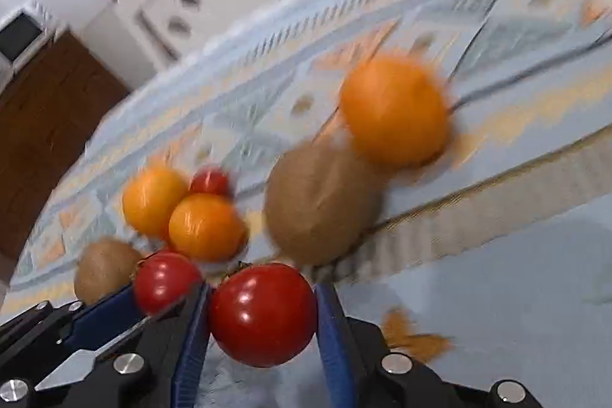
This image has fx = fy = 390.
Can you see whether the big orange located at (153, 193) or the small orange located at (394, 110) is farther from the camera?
the big orange
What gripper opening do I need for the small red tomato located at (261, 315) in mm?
around 32 millimeters
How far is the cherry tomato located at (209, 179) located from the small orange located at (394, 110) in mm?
around 143 millimeters
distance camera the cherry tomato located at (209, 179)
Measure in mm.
around 270 millimeters
